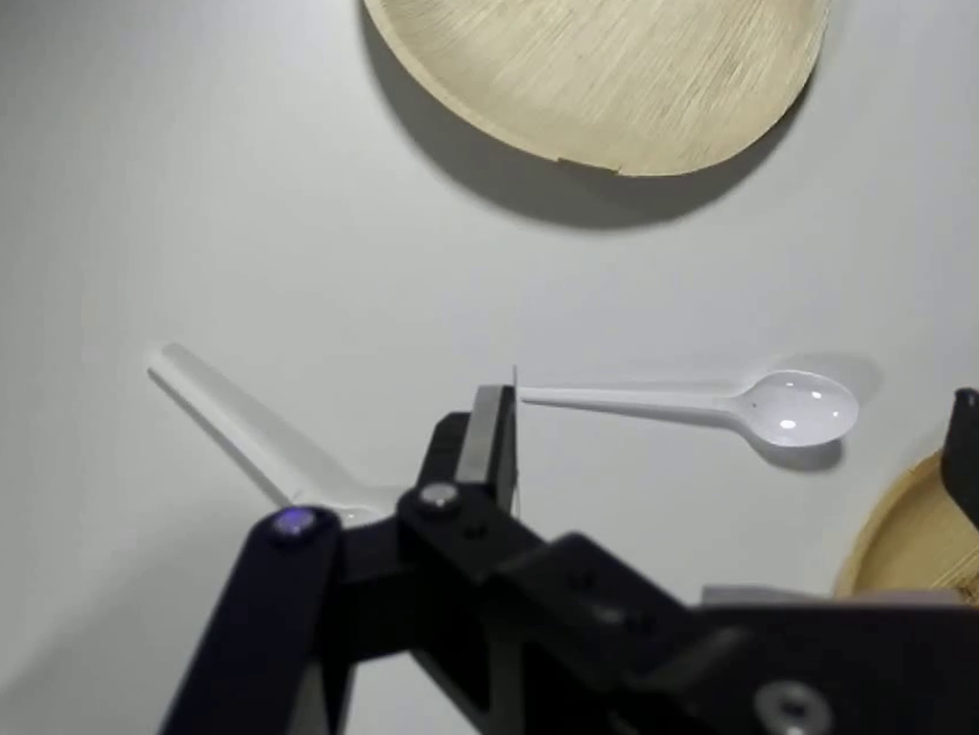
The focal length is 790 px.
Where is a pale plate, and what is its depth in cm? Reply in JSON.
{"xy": [593, 39], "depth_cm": 42.2}
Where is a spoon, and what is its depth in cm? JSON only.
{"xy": [699, 405], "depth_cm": 39.5}
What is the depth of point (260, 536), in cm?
10.5
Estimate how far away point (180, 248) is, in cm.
38.0
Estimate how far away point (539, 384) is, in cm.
38.8
